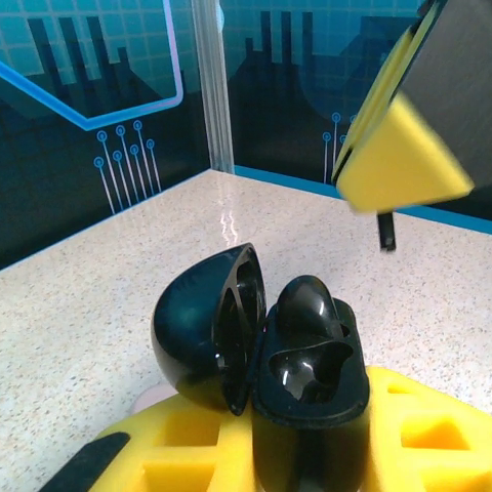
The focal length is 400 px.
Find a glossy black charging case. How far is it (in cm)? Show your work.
Pixel: (222, 349)
Edge pixels: (163, 292), (368, 396)
Span in the image = √((368 - 163)² + (396 - 292)²) = 230 px
Real span ≈ 3.9 cm
Distance = focal length × real span / span in the image = 400 × 3.9 / 230 = 6.8 cm
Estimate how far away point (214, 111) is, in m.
0.830
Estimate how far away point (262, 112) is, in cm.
80.6
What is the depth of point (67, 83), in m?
0.582
